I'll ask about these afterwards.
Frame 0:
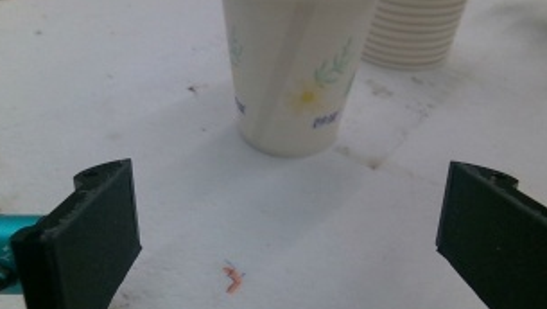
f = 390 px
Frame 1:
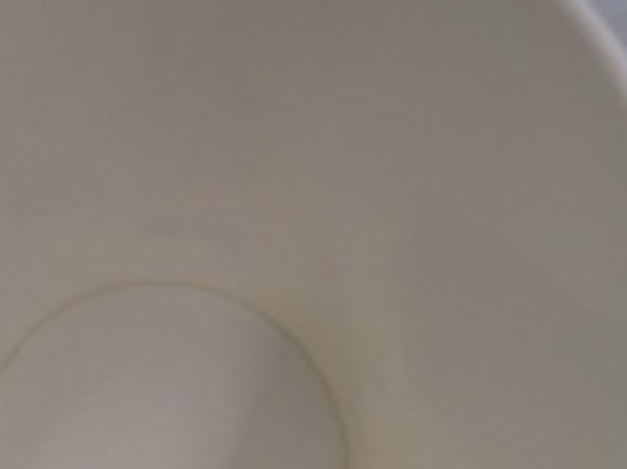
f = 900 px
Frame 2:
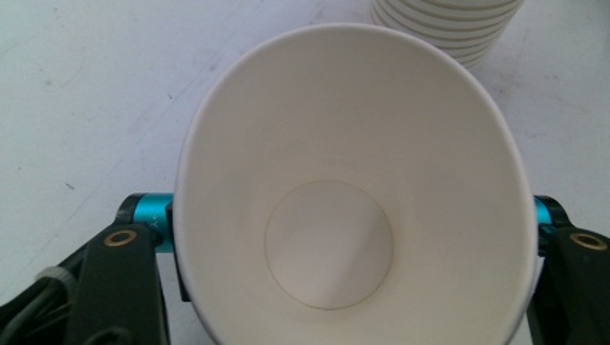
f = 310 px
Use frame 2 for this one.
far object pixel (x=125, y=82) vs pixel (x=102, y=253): pixel (x=125, y=82)
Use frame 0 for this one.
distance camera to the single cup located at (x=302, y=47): 15 centimetres
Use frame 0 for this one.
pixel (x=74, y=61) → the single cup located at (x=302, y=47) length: 19 centimetres
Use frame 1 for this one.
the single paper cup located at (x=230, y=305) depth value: 15 centimetres
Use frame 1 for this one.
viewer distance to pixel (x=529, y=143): 9 centimetres
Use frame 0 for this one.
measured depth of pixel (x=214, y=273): 14 centimetres
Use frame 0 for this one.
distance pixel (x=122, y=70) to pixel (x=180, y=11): 12 centimetres
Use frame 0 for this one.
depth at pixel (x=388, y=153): 21 centimetres
